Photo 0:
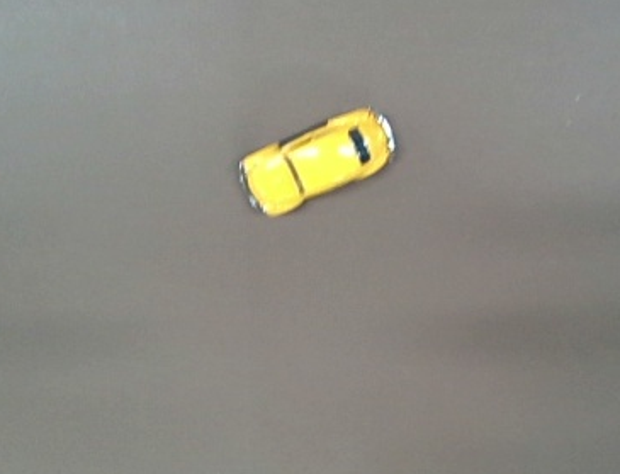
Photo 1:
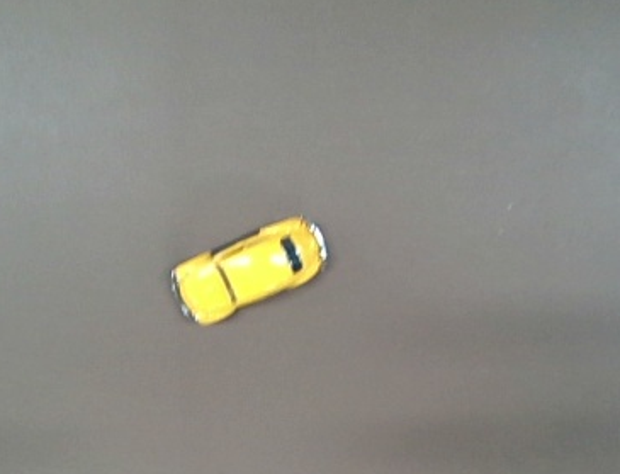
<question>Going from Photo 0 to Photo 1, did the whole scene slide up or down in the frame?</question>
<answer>Down.</answer>
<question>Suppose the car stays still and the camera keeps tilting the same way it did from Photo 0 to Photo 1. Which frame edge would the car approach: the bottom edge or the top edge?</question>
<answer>The bottom edge.</answer>
